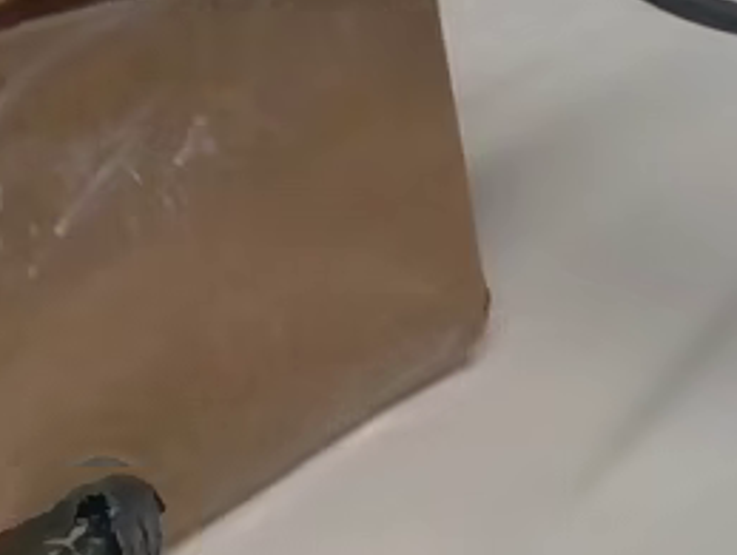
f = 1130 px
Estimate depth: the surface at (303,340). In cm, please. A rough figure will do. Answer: Roughly 29 cm.
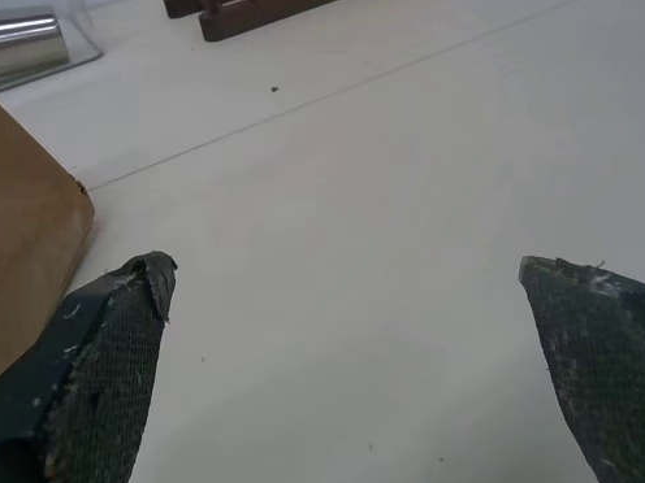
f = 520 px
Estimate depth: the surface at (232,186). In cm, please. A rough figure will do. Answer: Roughly 25 cm.
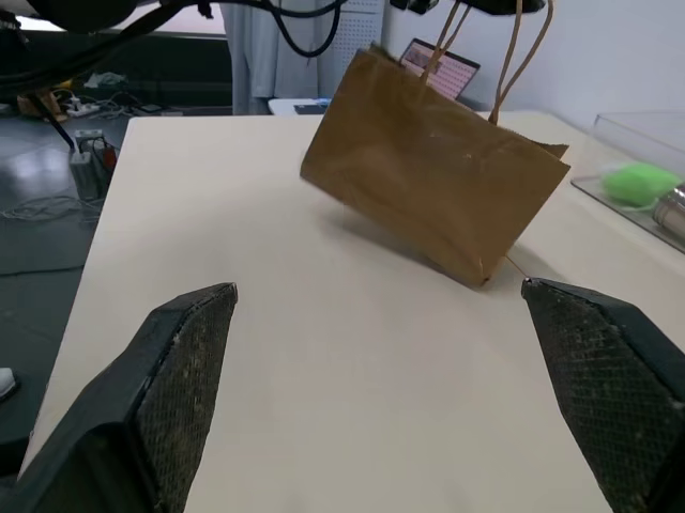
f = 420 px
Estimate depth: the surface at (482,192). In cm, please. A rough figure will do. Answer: Roughly 35 cm.
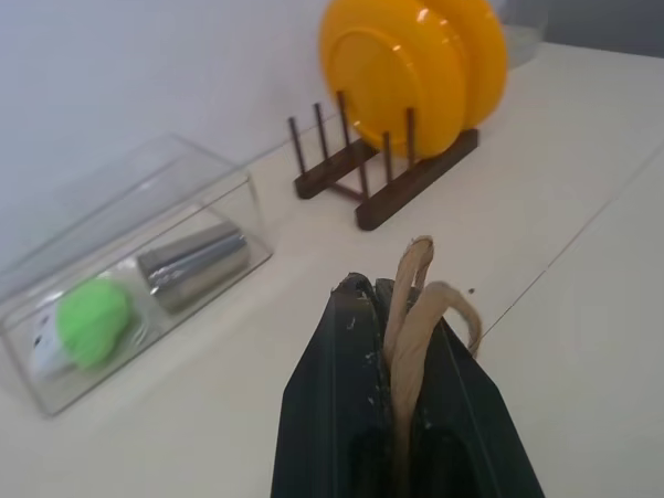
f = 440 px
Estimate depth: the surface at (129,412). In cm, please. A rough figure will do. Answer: Roughly 33 cm.
